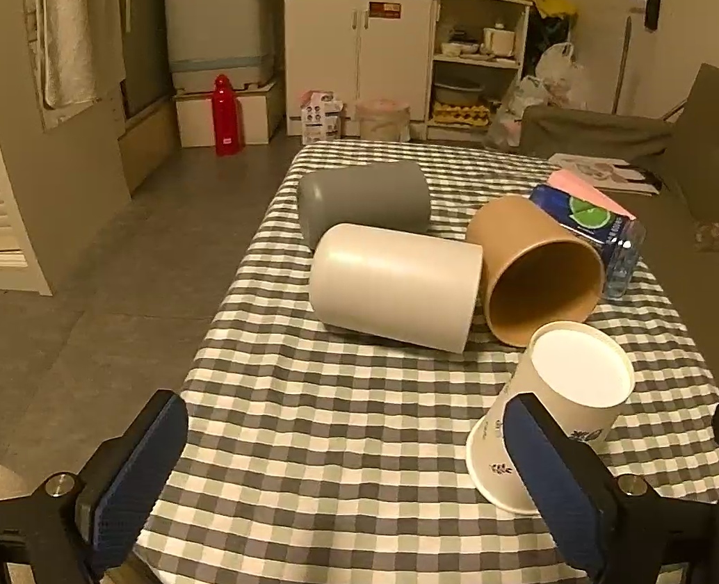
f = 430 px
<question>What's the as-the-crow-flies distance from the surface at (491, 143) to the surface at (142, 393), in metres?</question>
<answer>~1.889 metres</answer>
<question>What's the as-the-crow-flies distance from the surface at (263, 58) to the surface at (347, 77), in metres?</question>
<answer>~0.412 metres</answer>
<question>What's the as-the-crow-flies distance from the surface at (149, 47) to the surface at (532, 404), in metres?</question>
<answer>~2.070 metres</answer>
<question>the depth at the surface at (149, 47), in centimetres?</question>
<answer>~152.7 centimetres</answer>
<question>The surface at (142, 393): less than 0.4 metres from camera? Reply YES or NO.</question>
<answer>NO</answer>
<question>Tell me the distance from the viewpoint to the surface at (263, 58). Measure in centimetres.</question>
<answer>~175.1 centimetres</answer>
